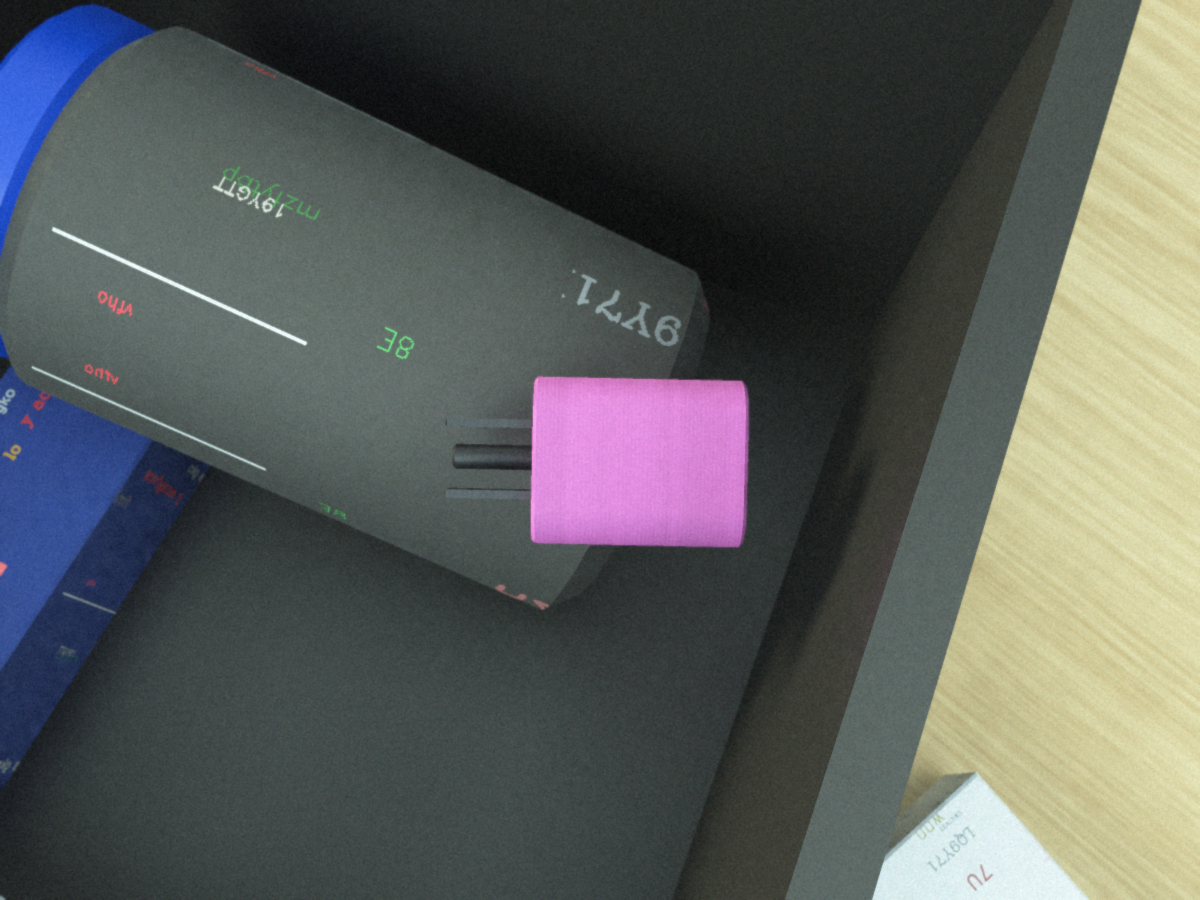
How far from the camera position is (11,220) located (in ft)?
0.733

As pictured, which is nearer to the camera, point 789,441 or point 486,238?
point 486,238

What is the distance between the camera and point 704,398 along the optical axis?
7.75 inches

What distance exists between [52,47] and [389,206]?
0.073 metres

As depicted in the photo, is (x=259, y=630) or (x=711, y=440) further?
(x=259, y=630)

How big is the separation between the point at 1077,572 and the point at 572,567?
16.0 centimetres

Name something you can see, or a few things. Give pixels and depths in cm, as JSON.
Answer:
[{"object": "charger", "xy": [625, 461], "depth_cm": 19.6}]

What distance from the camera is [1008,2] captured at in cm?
20.0

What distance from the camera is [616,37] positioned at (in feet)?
0.825

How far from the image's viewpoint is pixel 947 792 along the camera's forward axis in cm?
28.1

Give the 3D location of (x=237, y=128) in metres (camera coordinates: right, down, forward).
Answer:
(-0.072, -0.064, 0.228)

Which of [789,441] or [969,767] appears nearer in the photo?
[969,767]

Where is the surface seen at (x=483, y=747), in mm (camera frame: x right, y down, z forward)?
(-31, 79, 304)

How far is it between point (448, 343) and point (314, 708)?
0.130 metres

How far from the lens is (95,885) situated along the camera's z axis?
11.60 inches

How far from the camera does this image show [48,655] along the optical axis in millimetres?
292

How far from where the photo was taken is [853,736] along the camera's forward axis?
0.142m

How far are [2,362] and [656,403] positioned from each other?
0.768ft
